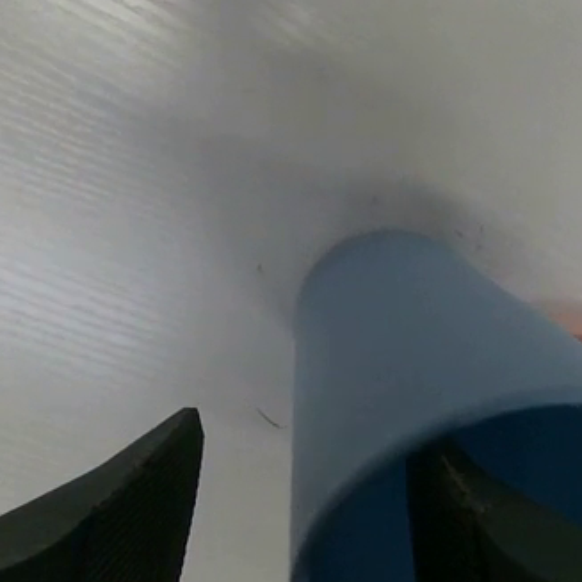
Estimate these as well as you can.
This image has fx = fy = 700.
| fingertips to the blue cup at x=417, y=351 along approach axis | 0.7 cm |
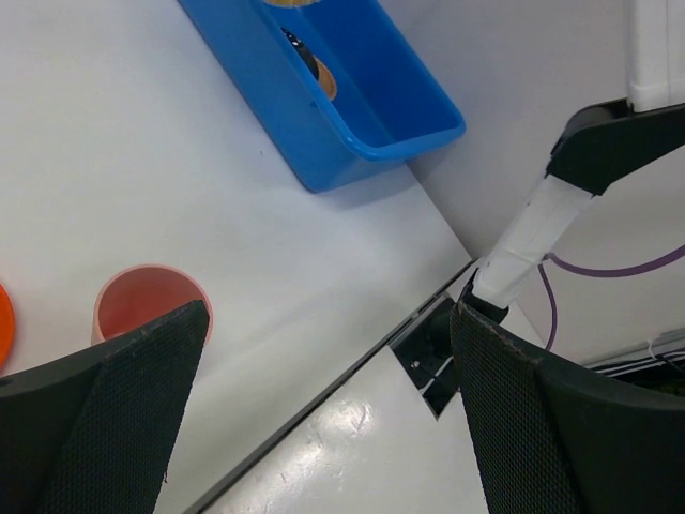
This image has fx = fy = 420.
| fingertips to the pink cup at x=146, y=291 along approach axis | 12.4 cm |
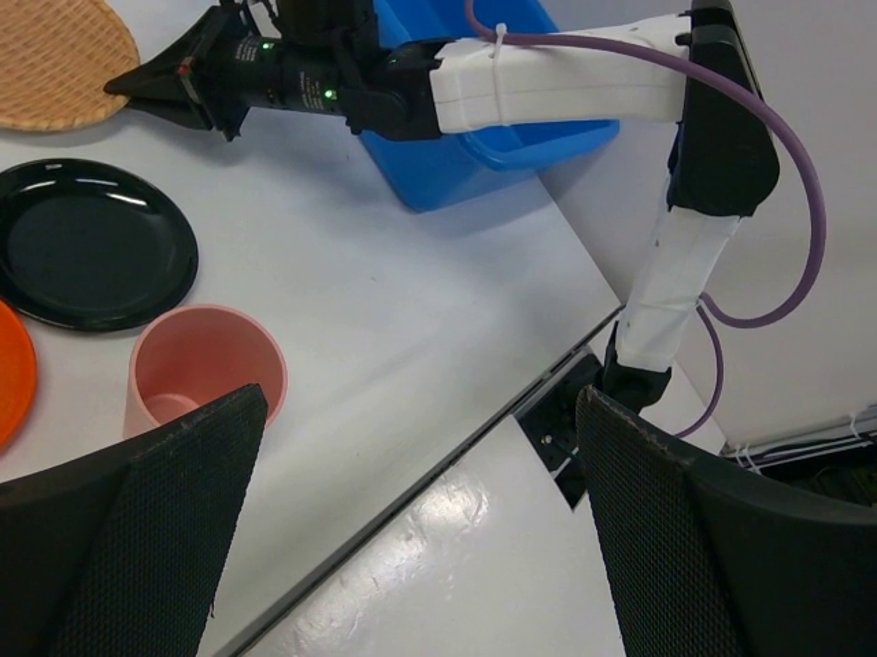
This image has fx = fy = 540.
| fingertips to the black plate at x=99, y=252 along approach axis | 22.6 cm |
